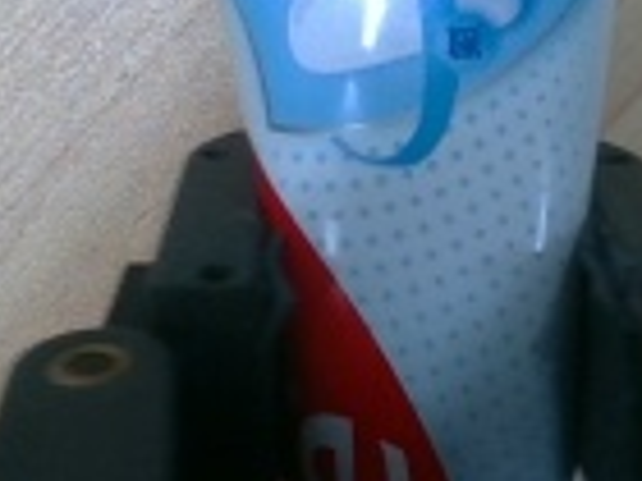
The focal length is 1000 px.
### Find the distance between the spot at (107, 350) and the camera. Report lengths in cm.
7.5

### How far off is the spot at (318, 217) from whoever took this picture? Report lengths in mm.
78

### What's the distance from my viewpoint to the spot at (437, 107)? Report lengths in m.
0.076

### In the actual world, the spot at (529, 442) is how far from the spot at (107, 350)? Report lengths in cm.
3.5

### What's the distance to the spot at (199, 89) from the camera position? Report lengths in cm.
11.2

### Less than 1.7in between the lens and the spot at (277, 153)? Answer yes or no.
No.

